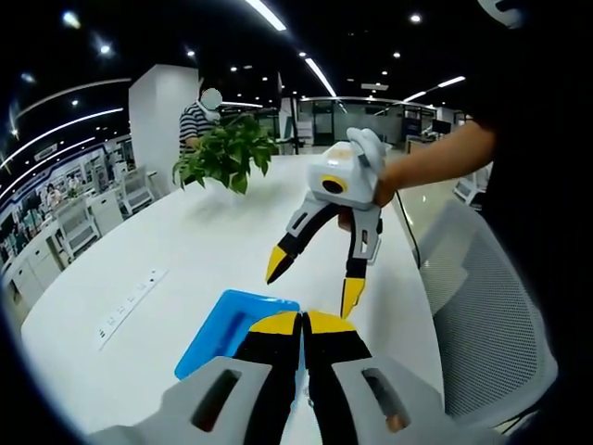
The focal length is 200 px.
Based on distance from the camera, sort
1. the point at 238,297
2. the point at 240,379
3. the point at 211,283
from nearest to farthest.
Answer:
the point at 240,379, the point at 238,297, the point at 211,283

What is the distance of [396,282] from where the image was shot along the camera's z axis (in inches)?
13.52

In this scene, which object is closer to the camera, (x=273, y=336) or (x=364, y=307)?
(x=273, y=336)

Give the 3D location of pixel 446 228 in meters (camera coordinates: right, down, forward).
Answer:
(0.319, 0.010, 0.345)

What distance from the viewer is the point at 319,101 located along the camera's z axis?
5080mm

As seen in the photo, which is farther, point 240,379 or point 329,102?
point 329,102

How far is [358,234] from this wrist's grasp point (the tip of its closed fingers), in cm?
12.7

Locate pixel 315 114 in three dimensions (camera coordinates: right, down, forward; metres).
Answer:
(0.440, -3.315, 5.277)

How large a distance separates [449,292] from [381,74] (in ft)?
17.521

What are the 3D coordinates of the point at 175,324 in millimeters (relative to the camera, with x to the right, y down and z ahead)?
(-224, 181, 263)

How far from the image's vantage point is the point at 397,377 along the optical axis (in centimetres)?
4.3

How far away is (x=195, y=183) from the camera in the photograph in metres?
1.163

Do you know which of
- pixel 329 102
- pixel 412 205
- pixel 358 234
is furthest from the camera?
pixel 329 102

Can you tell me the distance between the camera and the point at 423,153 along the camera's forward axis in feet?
0.780

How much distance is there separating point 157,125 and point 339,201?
10.729 feet

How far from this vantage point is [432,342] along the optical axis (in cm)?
21.2

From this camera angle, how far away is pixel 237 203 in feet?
2.483

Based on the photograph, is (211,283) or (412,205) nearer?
(211,283)

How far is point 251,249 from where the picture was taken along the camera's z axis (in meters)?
0.473

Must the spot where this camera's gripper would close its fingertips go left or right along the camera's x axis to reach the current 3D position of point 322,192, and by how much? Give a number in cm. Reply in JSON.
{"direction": "right", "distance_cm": 2.2}

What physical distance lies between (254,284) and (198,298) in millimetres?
119

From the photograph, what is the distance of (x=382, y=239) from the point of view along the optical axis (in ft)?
1.576

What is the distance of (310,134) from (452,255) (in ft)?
19.356

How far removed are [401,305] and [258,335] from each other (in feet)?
1.000

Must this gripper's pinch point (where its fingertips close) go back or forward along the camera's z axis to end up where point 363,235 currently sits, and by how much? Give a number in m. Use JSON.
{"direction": "forward", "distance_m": 0.102}

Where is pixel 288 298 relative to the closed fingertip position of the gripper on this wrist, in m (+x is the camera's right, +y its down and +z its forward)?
(-0.025, 0.075, 0.216)

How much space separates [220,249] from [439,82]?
5.896 metres
